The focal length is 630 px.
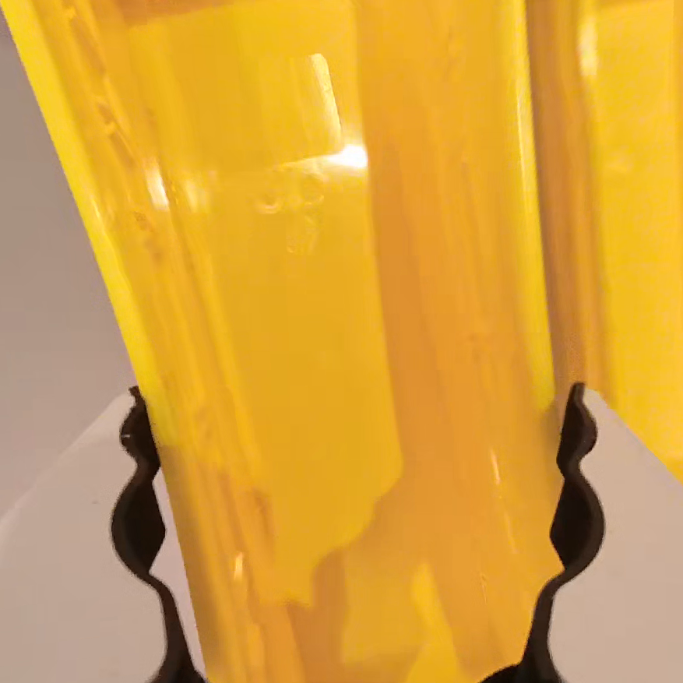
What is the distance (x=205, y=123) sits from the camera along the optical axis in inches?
8.92

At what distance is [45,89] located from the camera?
0.439 feet

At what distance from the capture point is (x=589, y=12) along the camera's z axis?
0.801ft

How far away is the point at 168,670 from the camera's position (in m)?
0.07

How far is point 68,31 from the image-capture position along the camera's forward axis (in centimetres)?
15.4

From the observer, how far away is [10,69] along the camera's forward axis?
39.0cm

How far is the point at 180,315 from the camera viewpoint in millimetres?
175

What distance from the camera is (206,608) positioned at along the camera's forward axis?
0.14 metres
